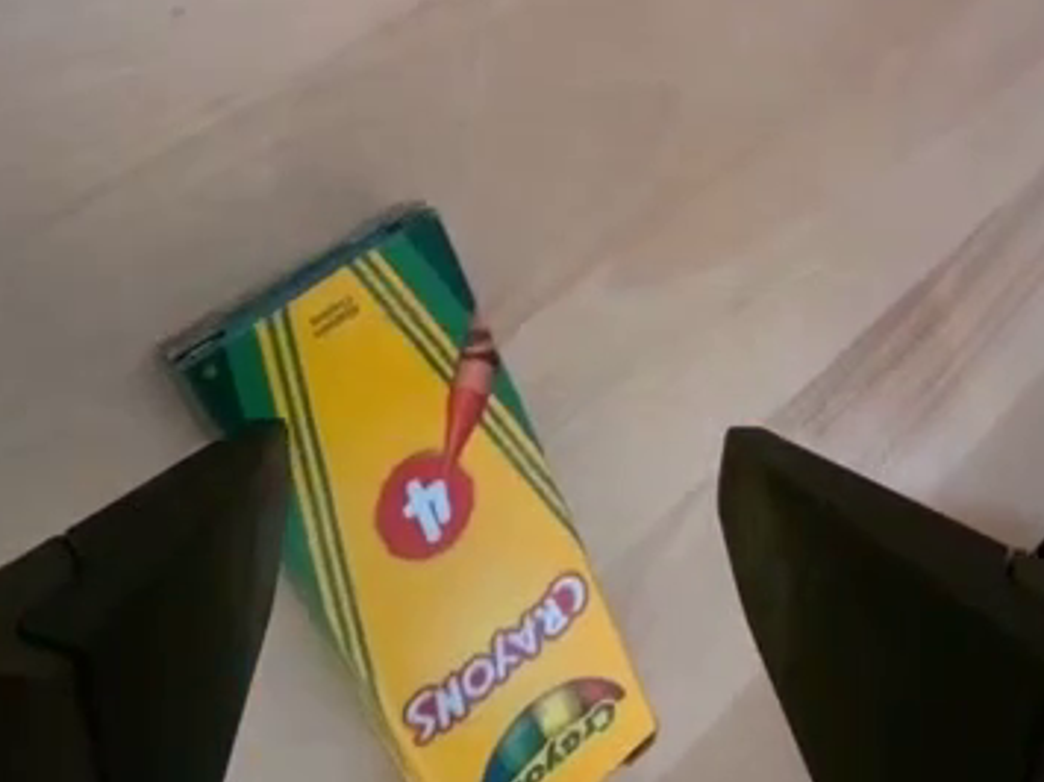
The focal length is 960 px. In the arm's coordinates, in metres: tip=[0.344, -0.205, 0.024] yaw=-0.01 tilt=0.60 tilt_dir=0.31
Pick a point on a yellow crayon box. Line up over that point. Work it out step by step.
Yellow crayon box: pixel (416, 510)
Going straight down, the gripper lands at: (403, 419)
Error right in the image ≈ 0.002 m
Error up in the image ≈ -0.013 m
Image right, in the arm's axes = (cos(yaw), sin(yaw)) = (cos(-0.01), sin(-0.01)) = (1.000, -0.010)
Image up, in the arm's axes = (-sin(yaw), cos(yaw)) = (0.010, 1.000)
Move = error right * image right + error up * image up = 0.002 * (1.000, -0.010) + (-0.013) * (0.010, 1.000) = (0.002, -0.013) m
Target = tip + move = (0.344, -0.205) + (0.002, -0.013) = (0.346, -0.218) m
Length of the move = sqrt(0.002^2 + (-0.013)^2) = 0.013 m
Lined up to begin with (within 0.02 m)? 0.013 < 0.02, so yes
